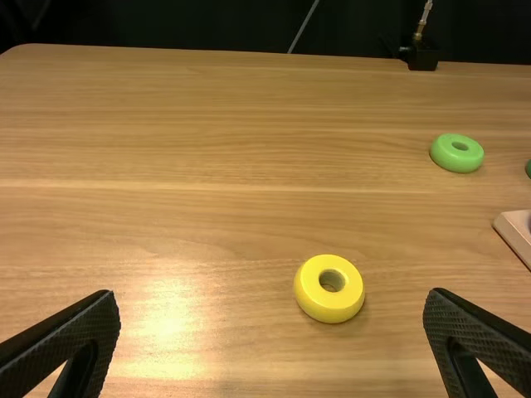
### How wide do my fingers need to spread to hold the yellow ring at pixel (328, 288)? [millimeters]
46 millimetres

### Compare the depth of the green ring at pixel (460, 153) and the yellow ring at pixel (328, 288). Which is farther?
The green ring

